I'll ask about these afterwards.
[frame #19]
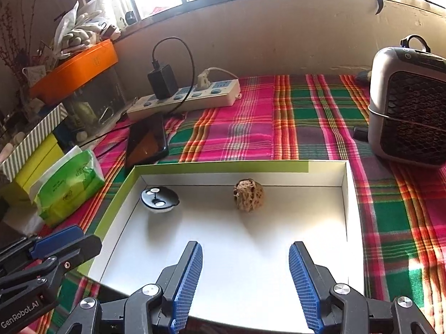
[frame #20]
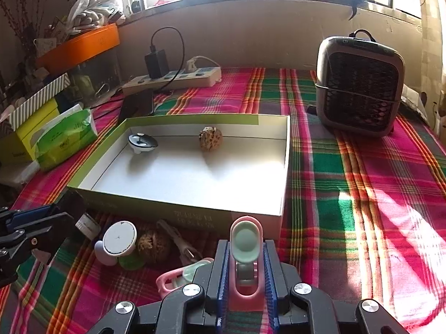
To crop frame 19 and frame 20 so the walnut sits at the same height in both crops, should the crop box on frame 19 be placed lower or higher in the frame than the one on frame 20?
lower
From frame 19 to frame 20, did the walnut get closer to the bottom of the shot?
no
